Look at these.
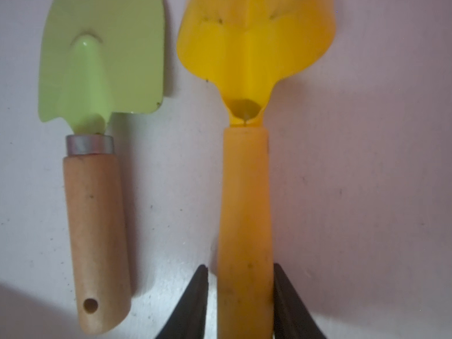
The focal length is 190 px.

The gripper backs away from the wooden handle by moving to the right.
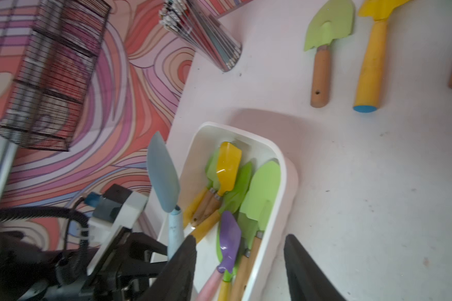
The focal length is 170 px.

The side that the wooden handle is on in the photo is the right.
